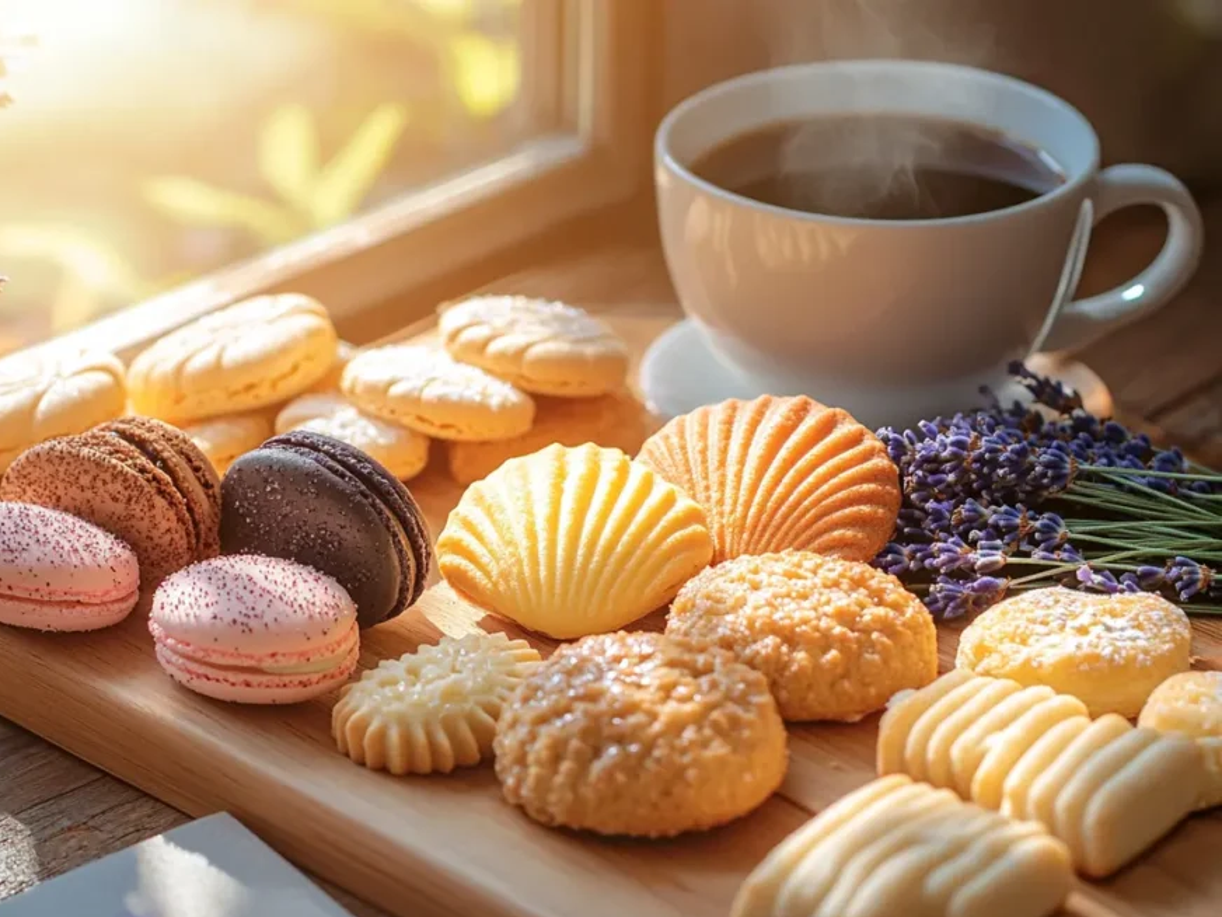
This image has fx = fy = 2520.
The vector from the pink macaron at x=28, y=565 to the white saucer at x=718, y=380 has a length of 18 centimeters.
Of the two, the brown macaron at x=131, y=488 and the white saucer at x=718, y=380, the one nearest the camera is the brown macaron.
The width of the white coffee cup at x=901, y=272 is 8 centimeters.
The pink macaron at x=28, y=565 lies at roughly 48 centimeters from the camera.
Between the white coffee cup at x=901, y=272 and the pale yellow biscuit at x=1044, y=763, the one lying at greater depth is the white coffee cup.
